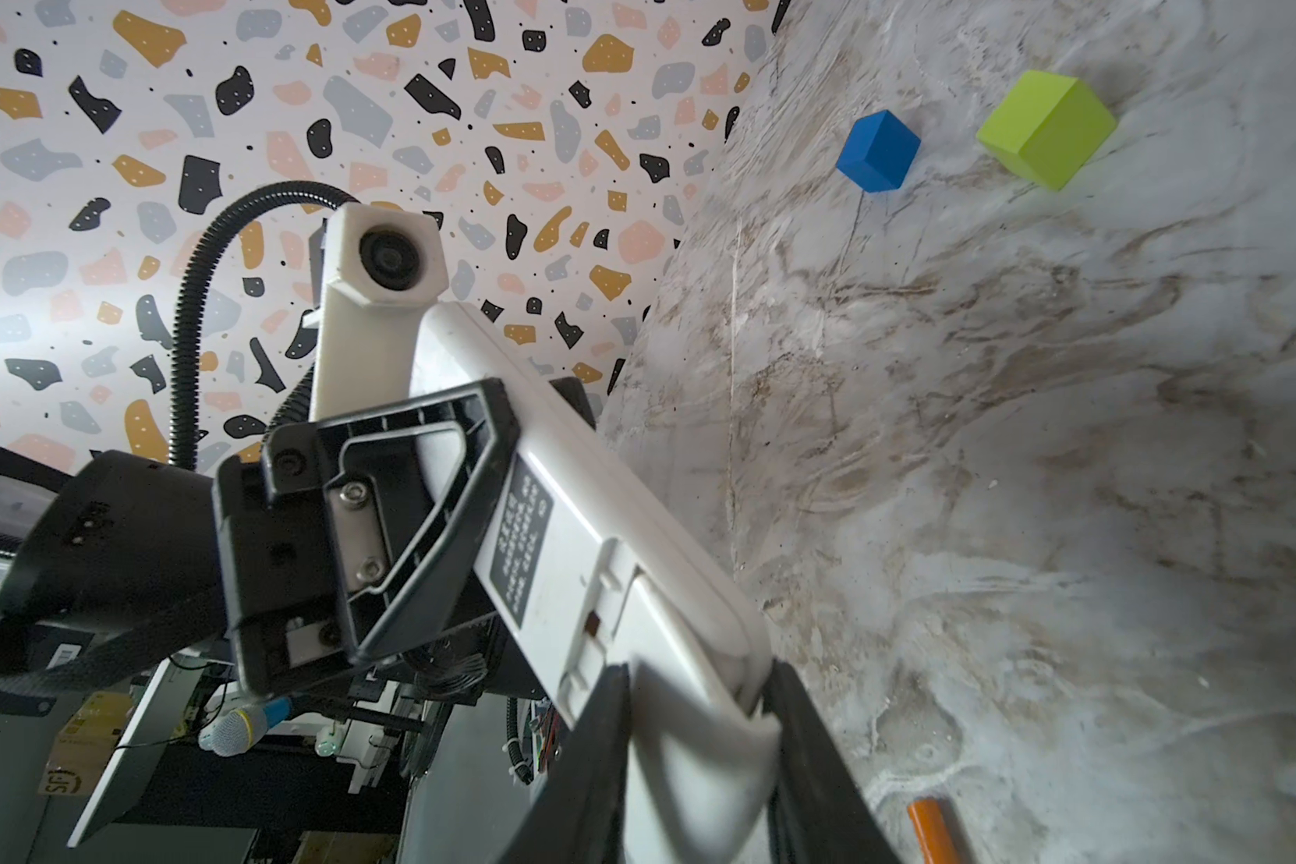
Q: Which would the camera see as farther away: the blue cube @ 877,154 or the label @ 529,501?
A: The blue cube.
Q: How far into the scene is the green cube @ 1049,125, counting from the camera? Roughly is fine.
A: 20 cm.
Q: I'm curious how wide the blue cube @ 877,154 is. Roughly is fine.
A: 4 cm.
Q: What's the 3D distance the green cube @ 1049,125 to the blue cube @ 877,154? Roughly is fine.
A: 11 cm.
